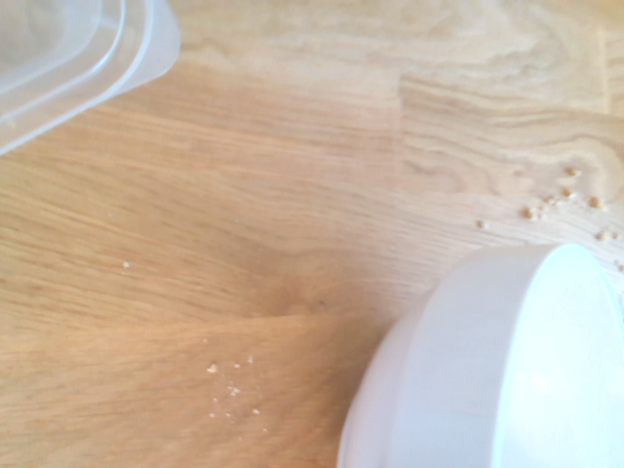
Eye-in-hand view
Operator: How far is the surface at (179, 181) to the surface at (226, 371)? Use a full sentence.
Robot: Going straight from the surface at (179, 181) to the surface at (226, 371) covers 0.065m.
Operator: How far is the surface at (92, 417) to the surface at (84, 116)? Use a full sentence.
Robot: Going straight from the surface at (92, 417) to the surface at (84, 116) covers 0.090m.
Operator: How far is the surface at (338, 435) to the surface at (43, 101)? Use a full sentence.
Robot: Going straight from the surface at (338, 435) to the surface at (43, 101) covers 0.149m.
